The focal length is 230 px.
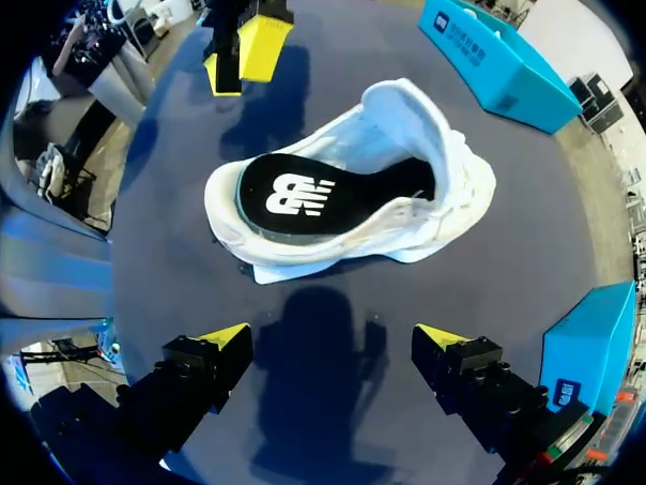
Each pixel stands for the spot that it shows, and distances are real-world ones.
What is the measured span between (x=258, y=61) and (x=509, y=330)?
381 mm

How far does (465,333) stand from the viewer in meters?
0.209

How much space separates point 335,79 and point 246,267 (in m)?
0.299

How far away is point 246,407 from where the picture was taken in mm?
191

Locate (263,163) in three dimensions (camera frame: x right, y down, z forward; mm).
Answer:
(-40, -53, 141)

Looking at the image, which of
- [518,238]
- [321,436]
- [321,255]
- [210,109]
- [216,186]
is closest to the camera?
[216,186]

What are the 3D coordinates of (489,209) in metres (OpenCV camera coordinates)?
(0.224, -0.046, 0.242)

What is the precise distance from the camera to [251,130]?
0.849 ft

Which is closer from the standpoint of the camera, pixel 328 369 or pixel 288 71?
pixel 328 369

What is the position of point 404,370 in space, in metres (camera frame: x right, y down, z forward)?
(0.087, 0.138, 0.202)

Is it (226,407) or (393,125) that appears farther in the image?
(226,407)

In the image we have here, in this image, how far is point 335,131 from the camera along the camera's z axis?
5.78 inches

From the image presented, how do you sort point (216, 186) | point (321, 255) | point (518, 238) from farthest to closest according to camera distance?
point (518, 238) → point (321, 255) → point (216, 186)

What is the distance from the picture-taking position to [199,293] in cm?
21.6

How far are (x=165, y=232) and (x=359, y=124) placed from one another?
0.248 metres

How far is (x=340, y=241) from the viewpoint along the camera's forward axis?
135mm

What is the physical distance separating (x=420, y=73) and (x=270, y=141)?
308mm

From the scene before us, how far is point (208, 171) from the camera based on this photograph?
24.6cm

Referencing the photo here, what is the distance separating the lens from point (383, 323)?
21.4cm

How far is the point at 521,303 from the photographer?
216mm

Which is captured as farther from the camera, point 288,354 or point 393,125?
point 288,354

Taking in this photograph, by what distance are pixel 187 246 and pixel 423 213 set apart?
0.788 feet

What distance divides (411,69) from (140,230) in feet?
1.671
